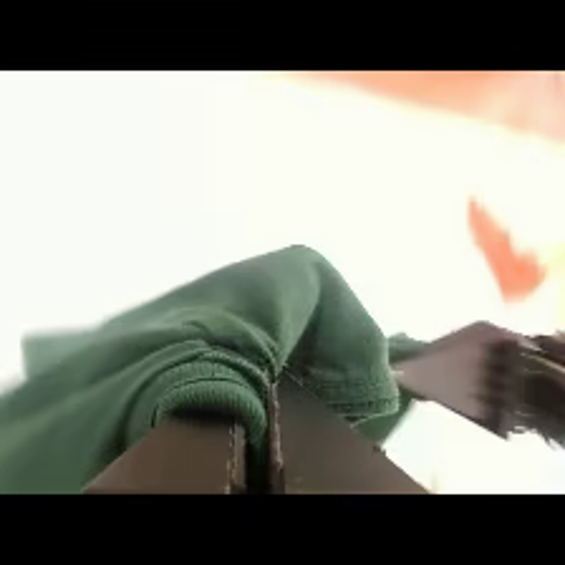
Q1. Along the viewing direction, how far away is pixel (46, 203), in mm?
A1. around 513 millimetres

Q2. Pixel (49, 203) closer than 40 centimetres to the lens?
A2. no

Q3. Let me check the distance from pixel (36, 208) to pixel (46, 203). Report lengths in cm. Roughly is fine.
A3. around 1 centimetre

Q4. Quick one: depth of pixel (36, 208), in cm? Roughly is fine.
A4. around 51 centimetres

